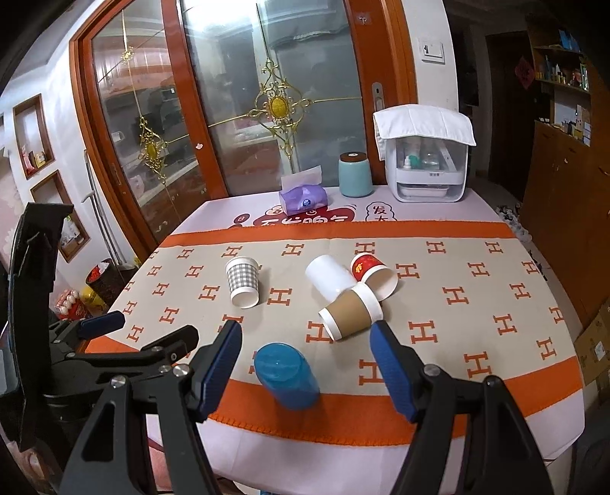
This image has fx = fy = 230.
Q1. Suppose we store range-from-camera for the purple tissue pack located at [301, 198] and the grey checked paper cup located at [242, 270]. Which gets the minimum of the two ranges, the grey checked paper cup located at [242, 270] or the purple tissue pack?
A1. The grey checked paper cup.

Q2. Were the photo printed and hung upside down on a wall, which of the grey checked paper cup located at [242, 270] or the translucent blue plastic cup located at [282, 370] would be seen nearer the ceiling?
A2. The translucent blue plastic cup.

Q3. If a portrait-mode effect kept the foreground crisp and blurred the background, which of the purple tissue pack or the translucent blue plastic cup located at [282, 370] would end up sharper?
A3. The translucent blue plastic cup.

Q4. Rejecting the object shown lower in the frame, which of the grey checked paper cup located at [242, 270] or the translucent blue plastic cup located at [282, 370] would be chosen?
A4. The grey checked paper cup.

